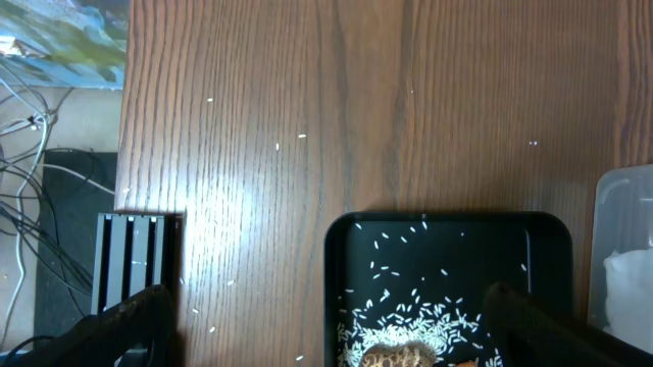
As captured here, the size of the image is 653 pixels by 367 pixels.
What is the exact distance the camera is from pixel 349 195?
0.968 feet

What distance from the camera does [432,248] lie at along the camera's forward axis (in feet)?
0.943

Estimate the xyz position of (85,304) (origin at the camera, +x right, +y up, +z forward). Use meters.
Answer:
(-0.830, -0.409, 1.116)

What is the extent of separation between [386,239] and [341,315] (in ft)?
0.253

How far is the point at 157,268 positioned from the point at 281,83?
195mm

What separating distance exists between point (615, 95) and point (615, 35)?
54mm

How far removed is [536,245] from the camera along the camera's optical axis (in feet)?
0.913

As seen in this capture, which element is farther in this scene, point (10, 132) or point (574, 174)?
point (10, 132)

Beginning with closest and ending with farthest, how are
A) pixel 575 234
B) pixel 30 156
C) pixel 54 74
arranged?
pixel 575 234 < pixel 54 74 < pixel 30 156

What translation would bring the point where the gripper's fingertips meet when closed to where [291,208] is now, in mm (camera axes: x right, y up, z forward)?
(-33, 12, 201)

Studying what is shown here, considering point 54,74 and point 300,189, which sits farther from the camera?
point 54,74

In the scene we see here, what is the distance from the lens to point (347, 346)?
286 mm

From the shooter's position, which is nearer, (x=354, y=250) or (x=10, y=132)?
(x=354, y=250)

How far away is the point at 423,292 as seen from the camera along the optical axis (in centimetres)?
28.6

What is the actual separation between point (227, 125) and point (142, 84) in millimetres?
90

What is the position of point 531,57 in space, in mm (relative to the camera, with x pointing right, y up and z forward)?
(181, 114, 294)

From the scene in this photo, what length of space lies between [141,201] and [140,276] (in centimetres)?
6.7

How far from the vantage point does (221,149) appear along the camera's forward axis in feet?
0.986

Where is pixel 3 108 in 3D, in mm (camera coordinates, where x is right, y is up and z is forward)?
(-1151, 269, 1162)

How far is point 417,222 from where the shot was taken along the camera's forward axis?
11.36 inches

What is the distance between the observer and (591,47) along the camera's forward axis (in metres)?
0.292

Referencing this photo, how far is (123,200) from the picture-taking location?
30.1 centimetres

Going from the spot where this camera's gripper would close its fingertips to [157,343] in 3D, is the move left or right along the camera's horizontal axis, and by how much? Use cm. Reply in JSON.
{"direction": "left", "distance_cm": 4.5}

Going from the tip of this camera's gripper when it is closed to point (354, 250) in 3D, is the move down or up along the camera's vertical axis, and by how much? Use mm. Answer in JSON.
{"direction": "down", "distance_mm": 24}

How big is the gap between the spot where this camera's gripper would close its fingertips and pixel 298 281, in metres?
0.207

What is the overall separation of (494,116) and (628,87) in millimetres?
120

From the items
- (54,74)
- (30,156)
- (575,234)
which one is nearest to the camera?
(575,234)
